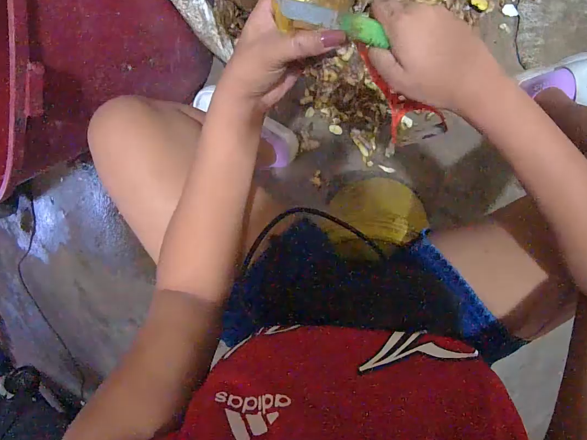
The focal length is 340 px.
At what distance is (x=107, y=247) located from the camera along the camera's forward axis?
1.028 m

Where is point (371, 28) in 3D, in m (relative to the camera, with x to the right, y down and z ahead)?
(0.058, -0.139, 0.215)

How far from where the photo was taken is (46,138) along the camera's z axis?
949mm

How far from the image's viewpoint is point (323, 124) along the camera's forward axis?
0.714m

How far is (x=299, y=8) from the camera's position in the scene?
202 mm

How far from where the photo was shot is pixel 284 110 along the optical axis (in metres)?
0.717

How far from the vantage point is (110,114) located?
31.6 centimetres

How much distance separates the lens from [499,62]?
1.796 feet

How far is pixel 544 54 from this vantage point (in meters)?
0.496

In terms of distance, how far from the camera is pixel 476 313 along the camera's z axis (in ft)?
1.028
